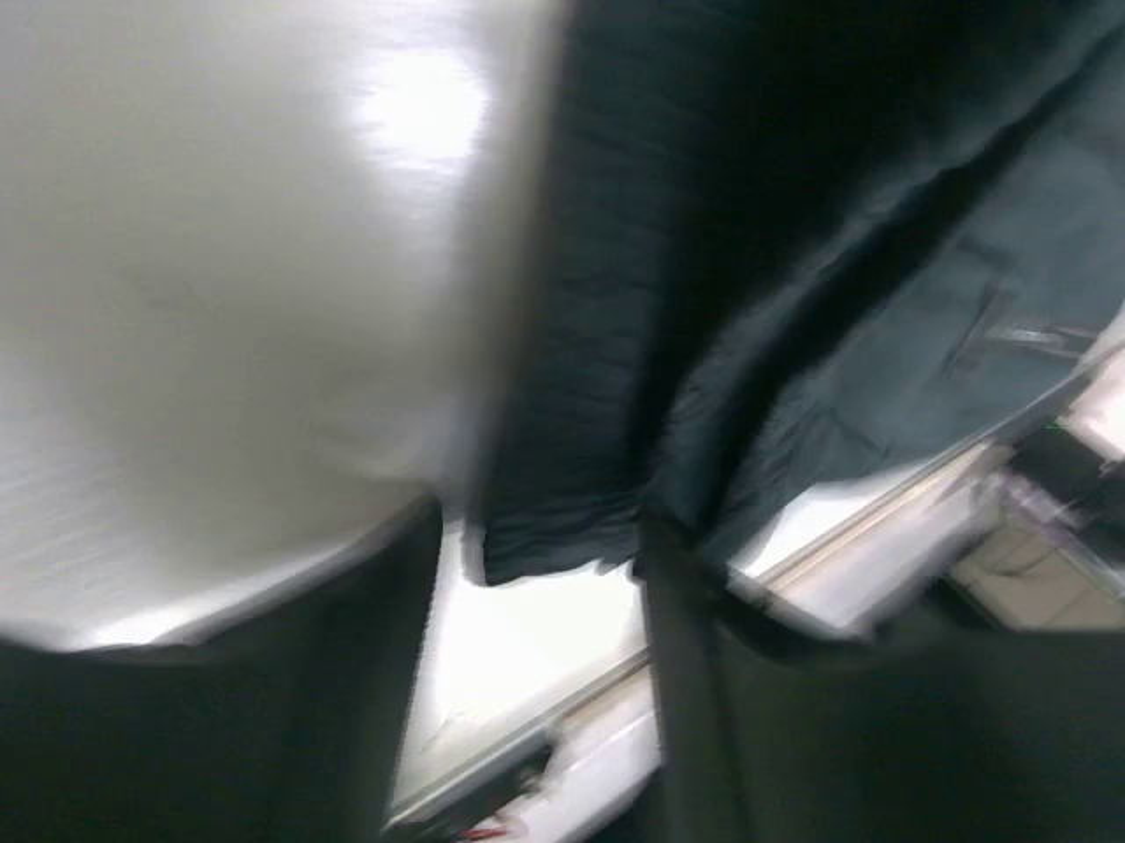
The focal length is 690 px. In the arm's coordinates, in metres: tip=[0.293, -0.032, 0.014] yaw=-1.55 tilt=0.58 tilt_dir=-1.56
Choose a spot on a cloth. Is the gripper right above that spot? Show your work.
Cloth: at (802, 197)
Where the gripper would land: (517, 481)
Offset right in the picture: about 0.059 m
Offset up in the picture: about 0.056 m
Picture right, in the arm's axes = (cos(yaw), sin(yaw)) = (cos(-1.55), sin(-1.55)) = (0.021, -1.000)
Picture up, in the arm's axes = (-sin(yaw), cos(yaw)) = (1.000, 0.021)
Move = offset right * picture right + offset up * picture up = 0.059 * (0.021, -1.000) + 0.056 * (1.000, 0.021) = (0.057, -0.058) m
Goal = tip + move = (0.293, -0.032) + (0.057, -0.058) = (0.350, -0.090) m
Distance to move = sqrt(0.057^2 + (-0.058)^2) = 0.081 m
Lined up (within 0.02 m)? 0.081 >= 0.02, so no
